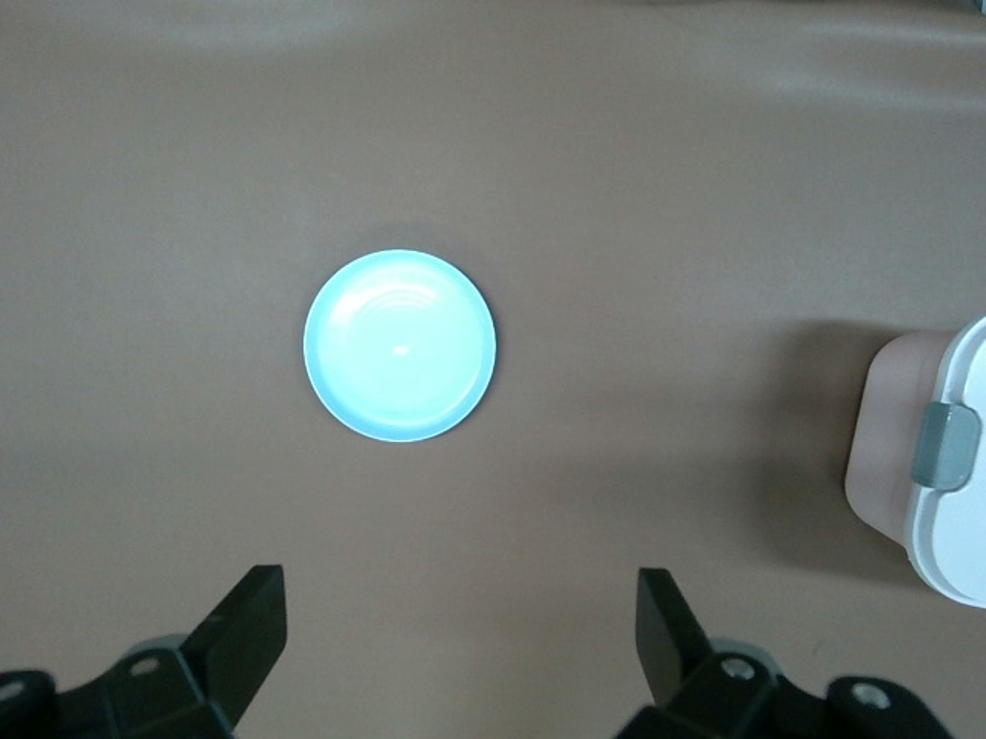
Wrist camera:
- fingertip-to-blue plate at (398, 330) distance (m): 0.44
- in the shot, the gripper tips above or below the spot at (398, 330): below
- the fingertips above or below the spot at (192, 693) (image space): above
